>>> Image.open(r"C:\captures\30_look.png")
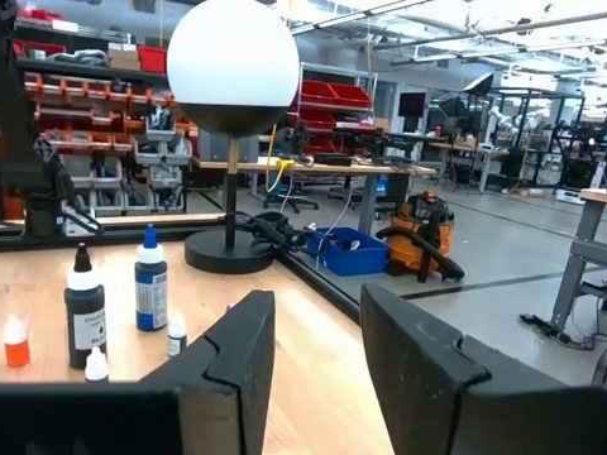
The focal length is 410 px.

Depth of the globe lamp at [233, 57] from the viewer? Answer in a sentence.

In this image, the depth of the globe lamp at [233, 57] is roughly 0.55m.

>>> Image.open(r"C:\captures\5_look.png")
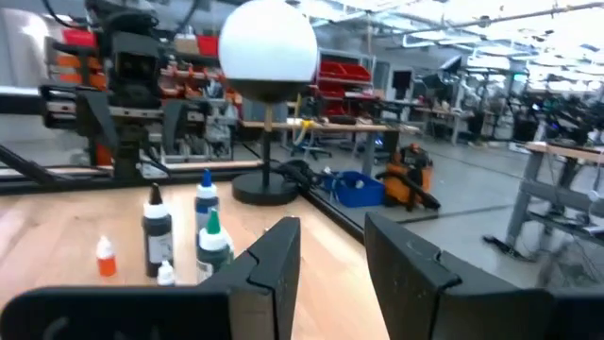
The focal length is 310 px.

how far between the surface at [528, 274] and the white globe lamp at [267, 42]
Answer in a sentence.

A string stretched from the surface at [528, 274] to the white globe lamp at [267, 42] would measure 2.40m.

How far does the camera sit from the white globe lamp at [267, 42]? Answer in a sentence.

The camera sees the white globe lamp at [267, 42] at a depth of 0.57m.

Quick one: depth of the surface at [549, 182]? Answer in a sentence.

The camera's distance to the surface at [549, 182] comes out to 2.28m.

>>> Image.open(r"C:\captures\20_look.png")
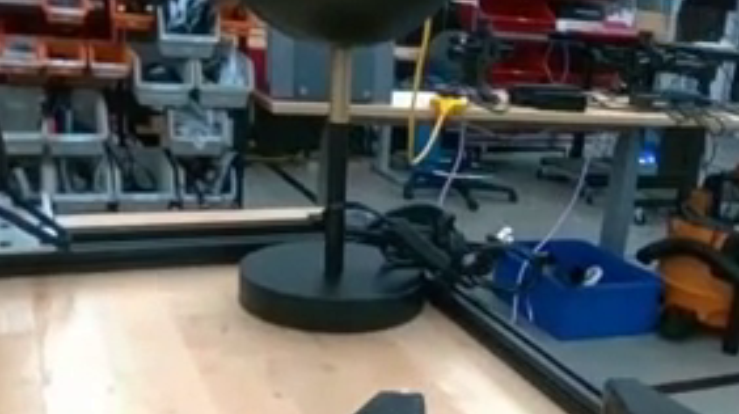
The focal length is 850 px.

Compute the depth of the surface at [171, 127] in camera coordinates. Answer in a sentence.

The distance from the camera to the surface at [171, 127] is 2.46m.

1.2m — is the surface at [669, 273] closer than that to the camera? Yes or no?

no

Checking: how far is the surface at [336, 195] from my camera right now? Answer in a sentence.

In camera coordinates, the surface at [336, 195] has a depth of 0.69m.

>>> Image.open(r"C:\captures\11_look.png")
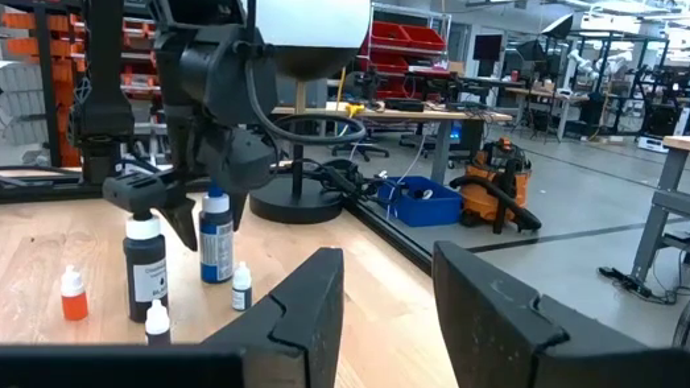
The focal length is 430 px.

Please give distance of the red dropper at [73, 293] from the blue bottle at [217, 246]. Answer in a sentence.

The distance from the red dropper at [73, 293] to the blue bottle at [217, 246] is 0.14m.

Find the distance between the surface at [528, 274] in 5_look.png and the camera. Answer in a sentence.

The picture puts the surface at [528, 274] in 5_look.png at a depth of 2.08m.

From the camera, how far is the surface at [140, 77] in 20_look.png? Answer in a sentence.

The depth of the surface at [140, 77] in 20_look.png is 2.41m.

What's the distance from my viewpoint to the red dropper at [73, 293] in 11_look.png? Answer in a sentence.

The red dropper at [73, 293] in 11_look.png is at a depth of 0.39m.

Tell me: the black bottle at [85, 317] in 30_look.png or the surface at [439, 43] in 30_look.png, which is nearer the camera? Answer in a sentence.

Of the black bottle at [85, 317] in 30_look.png and the surface at [439, 43] in 30_look.png, the camera is closer to the black bottle at [85, 317] in 30_look.png.

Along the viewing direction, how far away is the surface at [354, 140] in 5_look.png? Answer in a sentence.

In camera coordinates, the surface at [354, 140] in 5_look.png has a depth of 4.88m.

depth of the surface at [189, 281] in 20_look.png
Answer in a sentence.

The surface at [189, 281] in 20_look.png lies at roughly 0.74m from the camera.

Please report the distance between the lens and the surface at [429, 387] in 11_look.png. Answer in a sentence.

Looking through the camera, the surface at [429, 387] in 11_look.png is about 0.35m away.

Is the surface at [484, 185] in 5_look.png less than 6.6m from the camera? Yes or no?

yes

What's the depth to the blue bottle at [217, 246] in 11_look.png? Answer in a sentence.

The range from the camera to the blue bottle at [217, 246] in 11_look.png is 0.46m.

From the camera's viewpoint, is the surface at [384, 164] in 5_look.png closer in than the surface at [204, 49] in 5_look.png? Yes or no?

no

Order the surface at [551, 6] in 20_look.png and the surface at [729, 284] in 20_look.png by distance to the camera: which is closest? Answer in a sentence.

Between the surface at [551, 6] in 20_look.png and the surface at [729, 284] in 20_look.png, the one more in the foreground is the surface at [729, 284] in 20_look.png.

